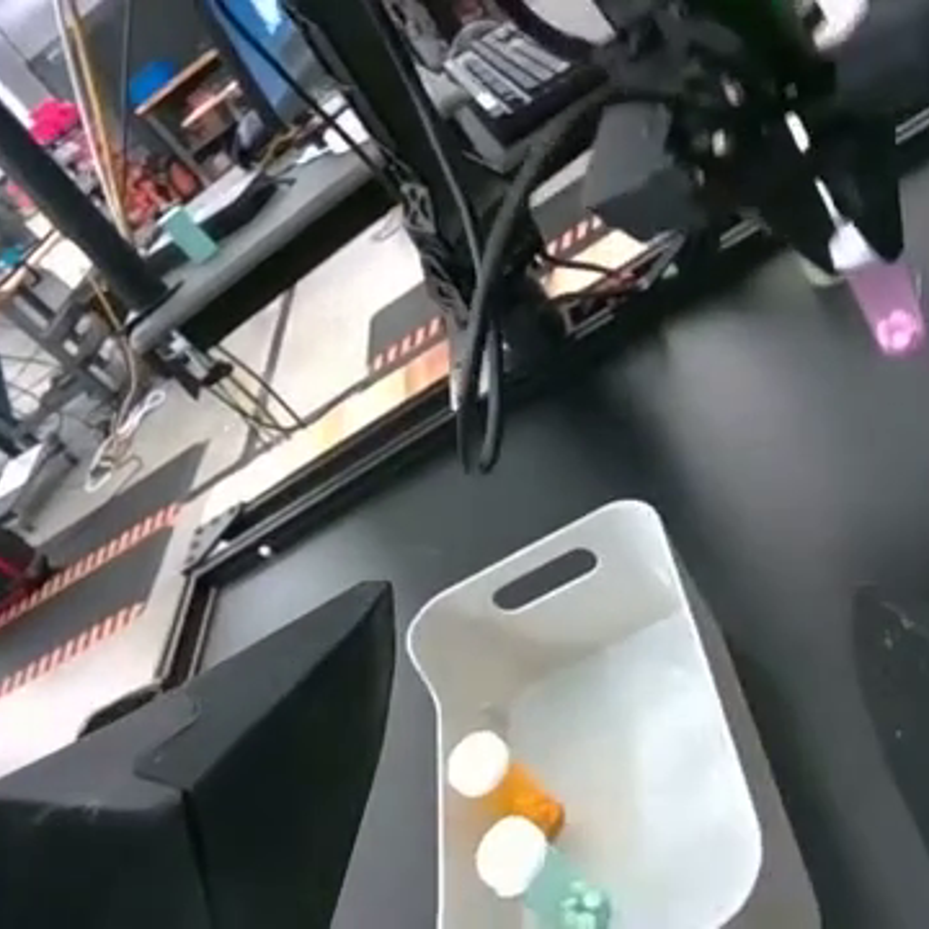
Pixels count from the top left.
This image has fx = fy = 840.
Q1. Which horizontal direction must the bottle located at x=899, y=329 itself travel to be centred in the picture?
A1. left

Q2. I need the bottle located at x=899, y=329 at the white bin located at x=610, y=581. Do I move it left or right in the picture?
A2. left

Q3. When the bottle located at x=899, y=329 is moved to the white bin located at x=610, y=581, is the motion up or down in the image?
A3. down

